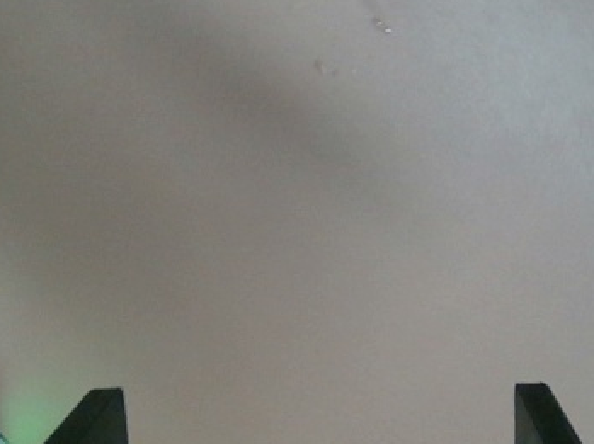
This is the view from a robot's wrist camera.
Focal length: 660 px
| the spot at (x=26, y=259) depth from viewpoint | 68.6 cm. |
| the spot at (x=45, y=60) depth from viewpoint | 62.9 cm. |
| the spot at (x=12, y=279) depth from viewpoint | 69.5 cm. |
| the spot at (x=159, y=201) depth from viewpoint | 65.0 cm. |
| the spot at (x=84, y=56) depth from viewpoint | 62.3 cm. |
